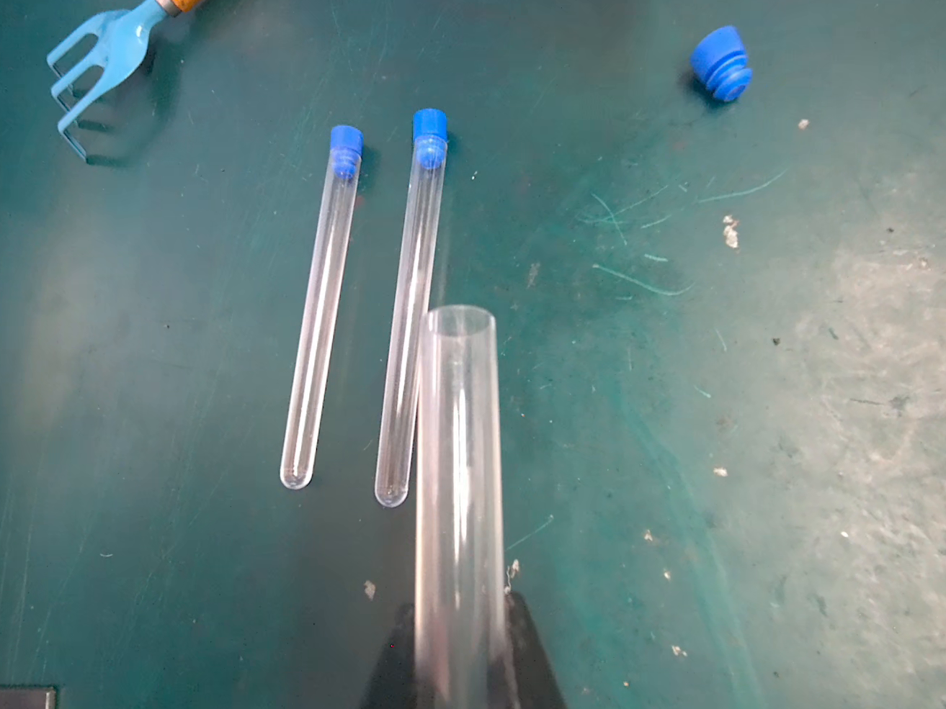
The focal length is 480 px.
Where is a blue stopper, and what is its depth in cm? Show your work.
Position in the image: (720, 55)
Opposite edges: (709, 34), (735, 98)
Size in pixels = sqrt((735 - 709)^2 + (98 - 34)^2) = 69 px
Physical size ≈ 2.3 cm
Distance = focal length * physical size / size in pixels = 480 * 2.3 / 69 = 16.0 cm
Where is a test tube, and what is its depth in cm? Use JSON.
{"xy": [345, 140], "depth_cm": 22.7}
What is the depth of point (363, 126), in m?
0.239
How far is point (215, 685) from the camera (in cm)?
21.1
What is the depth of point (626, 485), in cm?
16.7
